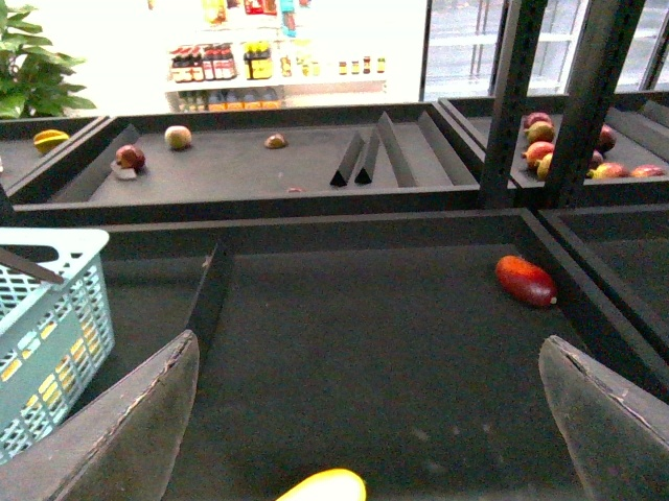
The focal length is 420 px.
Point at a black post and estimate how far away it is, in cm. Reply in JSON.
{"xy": [612, 21], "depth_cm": 66.7}
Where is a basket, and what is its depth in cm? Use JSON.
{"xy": [56, 333], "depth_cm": 48.6}
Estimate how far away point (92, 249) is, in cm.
51.7
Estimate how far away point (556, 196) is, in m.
0.864
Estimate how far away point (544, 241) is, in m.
0.745
